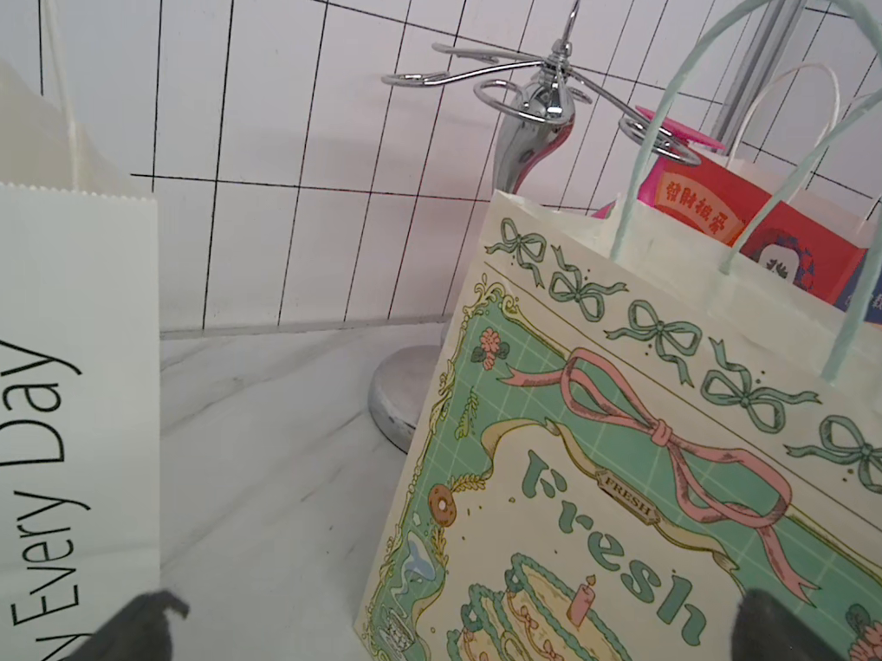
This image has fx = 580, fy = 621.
**Question:** What distance along the pointing axis separates the jaws from the bag at [651, 464] (cm)?
**Answer:** 9.8

